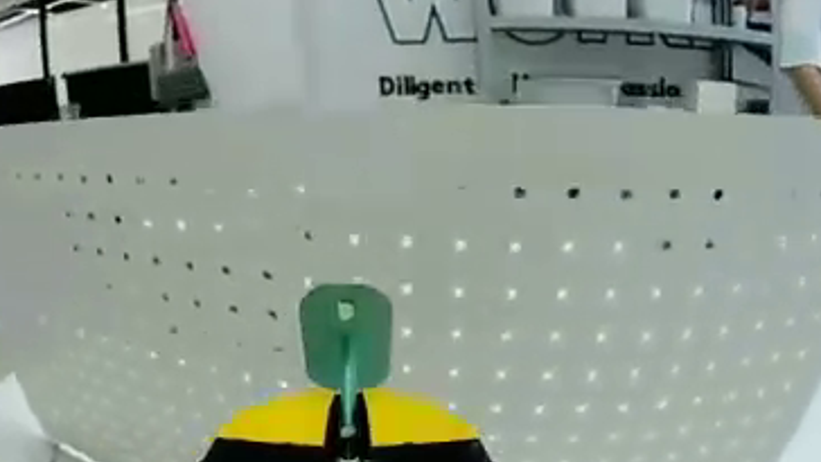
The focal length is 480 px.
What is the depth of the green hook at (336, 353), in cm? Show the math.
Real size ≈ 2.4 cm
Endpoints: (303, 353), (391, 353)
Apparent size = 391 − 303 = 88 px
Depth = focal length × real size ÷ apparent size = 480 × 2.4 ÷ 88 = 13.1 cm
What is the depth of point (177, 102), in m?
2.545
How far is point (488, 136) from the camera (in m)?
0.202
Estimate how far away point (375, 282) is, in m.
0.235
